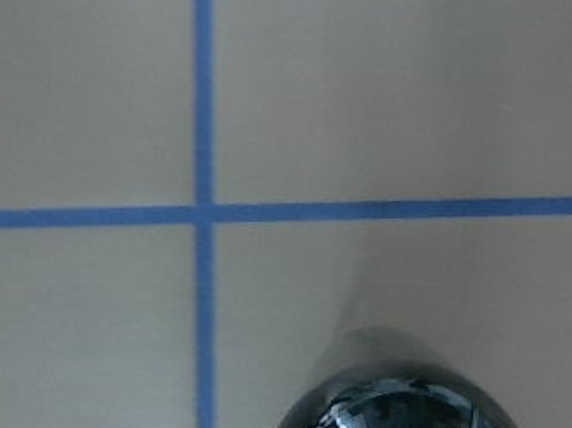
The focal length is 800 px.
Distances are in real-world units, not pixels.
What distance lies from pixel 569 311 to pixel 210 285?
0.193 metres

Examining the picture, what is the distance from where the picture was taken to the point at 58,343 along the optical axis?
0.428 m

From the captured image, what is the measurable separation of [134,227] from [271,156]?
81mm

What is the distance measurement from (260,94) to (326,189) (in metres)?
0.061

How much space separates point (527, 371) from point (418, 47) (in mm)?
184

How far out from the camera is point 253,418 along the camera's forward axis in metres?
0.422

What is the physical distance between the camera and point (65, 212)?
432 millimetres

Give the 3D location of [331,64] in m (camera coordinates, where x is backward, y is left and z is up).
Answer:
(-0.432, -0.025, 0.079)

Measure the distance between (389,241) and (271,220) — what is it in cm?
6.4

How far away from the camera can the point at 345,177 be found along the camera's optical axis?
42.8 cm

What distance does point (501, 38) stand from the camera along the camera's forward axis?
16.91 inches

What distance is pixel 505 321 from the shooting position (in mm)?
421

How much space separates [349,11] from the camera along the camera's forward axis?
433mm

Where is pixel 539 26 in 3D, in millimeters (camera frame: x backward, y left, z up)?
(-429, -137, 101)

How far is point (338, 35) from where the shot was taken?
43.3 centimetres

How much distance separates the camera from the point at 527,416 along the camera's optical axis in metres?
0.417

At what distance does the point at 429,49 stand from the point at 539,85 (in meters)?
0.063

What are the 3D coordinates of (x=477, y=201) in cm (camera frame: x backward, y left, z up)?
(-42.5, -10.3, 0.7)
